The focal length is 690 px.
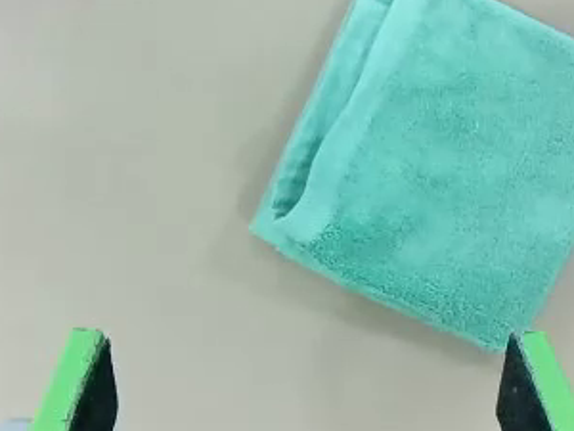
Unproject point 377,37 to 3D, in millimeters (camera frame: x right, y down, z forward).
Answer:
(50, -97, 368)

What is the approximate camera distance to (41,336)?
0.40 m

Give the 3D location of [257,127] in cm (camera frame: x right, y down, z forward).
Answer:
(-1.7, -5.0, 39.2)

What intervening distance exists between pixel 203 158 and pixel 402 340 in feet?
0.52

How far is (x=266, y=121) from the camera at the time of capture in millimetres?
392

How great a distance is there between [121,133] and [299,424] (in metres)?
0.20

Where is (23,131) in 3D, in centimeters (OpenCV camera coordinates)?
(-15.8, -4.8, 39.1)

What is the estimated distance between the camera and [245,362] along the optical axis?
0.40 meters

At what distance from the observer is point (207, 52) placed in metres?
0.39

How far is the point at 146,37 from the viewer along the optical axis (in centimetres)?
38.8

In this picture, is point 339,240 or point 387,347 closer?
point 339,240

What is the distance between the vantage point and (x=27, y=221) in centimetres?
39.5

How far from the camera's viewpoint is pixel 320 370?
1.316 ft

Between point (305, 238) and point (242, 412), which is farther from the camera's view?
point (242, 412)

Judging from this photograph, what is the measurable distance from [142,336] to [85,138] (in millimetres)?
120

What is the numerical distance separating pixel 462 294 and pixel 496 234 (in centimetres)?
3.8

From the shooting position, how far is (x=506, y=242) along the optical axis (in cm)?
37.3

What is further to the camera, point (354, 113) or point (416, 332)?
point (416, 332)

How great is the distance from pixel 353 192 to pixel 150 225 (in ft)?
0.39

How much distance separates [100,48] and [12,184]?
9.7cm

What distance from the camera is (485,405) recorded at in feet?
1.32
